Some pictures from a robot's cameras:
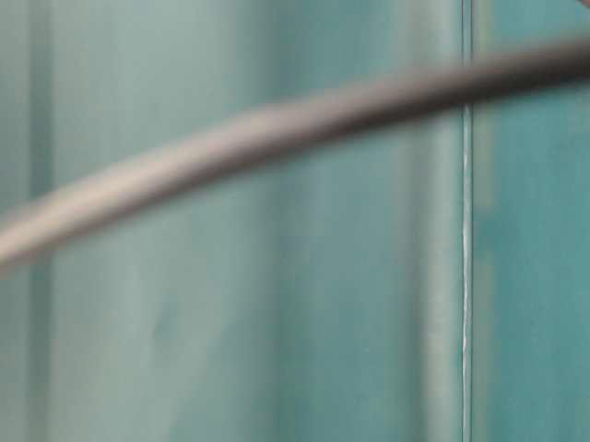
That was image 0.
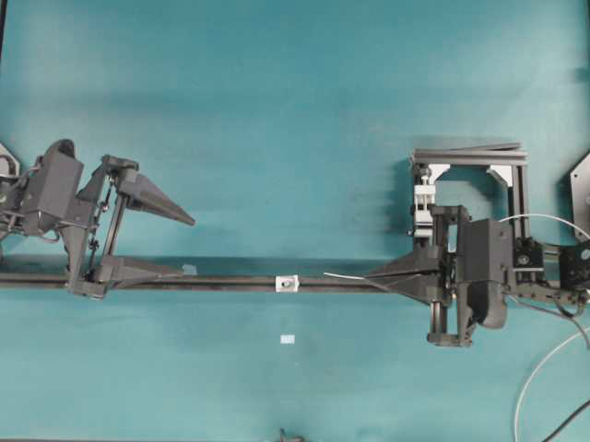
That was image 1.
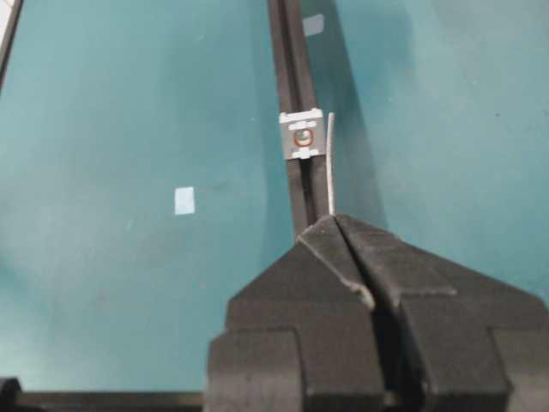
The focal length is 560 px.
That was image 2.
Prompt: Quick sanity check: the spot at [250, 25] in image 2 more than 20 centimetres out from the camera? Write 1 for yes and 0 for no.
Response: 1

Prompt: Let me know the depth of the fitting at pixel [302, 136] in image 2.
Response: 25.7 centimetres

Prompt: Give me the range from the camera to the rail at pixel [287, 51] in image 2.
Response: 31.7 centimetres

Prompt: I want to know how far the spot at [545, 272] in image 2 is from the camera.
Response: 25.9 centimetres

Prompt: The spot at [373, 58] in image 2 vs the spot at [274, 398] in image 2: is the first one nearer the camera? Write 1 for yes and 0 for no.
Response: 0

